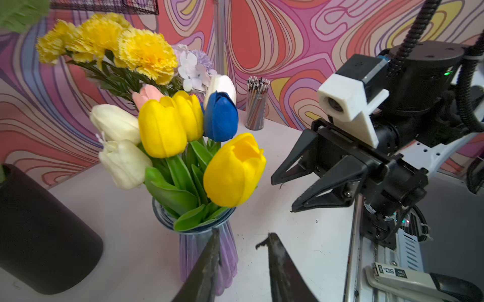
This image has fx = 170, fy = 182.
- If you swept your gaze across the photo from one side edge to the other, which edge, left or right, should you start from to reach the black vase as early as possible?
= left
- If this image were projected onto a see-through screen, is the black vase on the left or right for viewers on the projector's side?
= left
